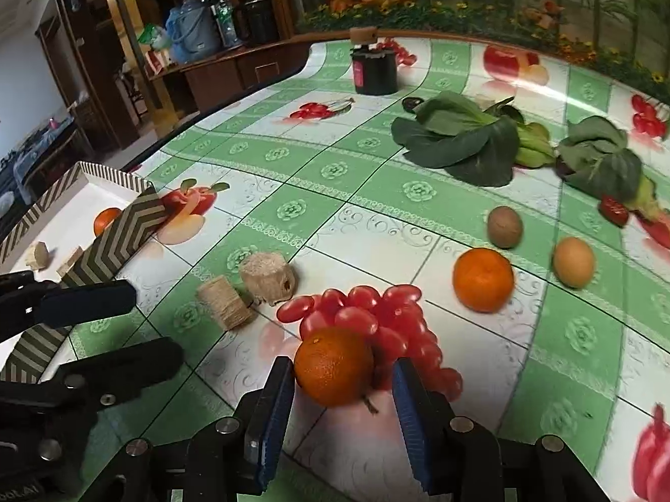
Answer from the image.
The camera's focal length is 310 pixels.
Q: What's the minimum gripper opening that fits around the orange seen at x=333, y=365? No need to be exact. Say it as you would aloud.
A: Three centimetres.
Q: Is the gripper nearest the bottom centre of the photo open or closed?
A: It is open, with its two fingers spread apart.
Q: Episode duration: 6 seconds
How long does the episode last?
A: 6 seconds
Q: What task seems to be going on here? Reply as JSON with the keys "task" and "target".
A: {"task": "picking up a fruit from the table", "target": "round orange fruit between the gripper fingers"}
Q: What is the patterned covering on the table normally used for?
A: It is normally used to protect and decorate a table.
